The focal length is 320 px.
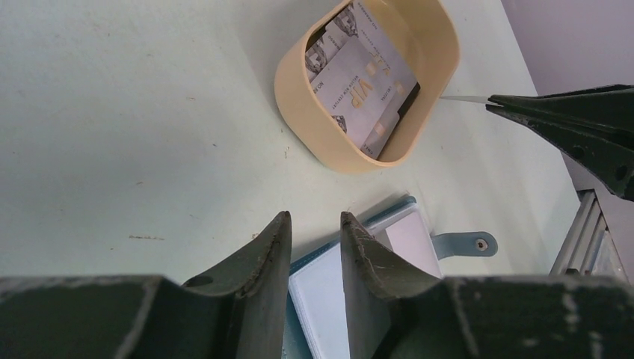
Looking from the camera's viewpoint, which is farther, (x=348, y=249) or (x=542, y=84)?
(x=542, y=84)

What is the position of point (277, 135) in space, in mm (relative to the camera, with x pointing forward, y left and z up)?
(211, 27, 29)

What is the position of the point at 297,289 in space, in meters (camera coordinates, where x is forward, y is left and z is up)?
(0.178, 0.012, -0.060)

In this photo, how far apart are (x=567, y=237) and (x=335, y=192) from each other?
1.431ft

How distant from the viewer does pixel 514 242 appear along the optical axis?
36.9 cm

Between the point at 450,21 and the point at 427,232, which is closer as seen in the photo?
the point at 427,232

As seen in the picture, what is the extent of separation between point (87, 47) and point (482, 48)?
1.417 ft

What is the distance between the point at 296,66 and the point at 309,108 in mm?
24

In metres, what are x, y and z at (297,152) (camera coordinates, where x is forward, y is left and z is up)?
(0.217, 0.014, 0.019)

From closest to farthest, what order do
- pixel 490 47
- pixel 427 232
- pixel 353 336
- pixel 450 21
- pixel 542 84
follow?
pixel 353 336, pixel 427 232, pixel 450 21, pixel 490 47, pixel 542 84

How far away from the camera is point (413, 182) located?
28.3cm

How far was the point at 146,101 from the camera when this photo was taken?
168mm

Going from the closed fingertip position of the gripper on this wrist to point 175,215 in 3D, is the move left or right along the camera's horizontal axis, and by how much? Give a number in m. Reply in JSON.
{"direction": "left", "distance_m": 0.073}

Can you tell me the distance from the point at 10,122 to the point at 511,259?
428mm

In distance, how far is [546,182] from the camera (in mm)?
456

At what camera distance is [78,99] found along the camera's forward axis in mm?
151

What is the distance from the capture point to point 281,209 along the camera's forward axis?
202 millimetres

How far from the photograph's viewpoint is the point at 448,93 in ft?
1.132

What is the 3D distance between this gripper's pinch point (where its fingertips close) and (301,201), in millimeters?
63

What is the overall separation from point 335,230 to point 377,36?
0.160 metres

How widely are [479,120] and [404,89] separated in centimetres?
16.4

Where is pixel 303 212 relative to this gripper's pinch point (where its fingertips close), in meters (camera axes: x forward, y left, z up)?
(0.062, 0.009, -0.003)

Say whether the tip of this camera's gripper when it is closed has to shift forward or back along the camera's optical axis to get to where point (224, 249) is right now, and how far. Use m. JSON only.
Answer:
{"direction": "forward", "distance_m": 0.028}

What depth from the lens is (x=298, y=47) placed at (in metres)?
0.185

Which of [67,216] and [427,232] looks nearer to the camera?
[67,216]

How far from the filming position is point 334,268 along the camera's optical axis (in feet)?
0.666

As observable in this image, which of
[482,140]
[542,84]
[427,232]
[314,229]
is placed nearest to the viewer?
[314,229]
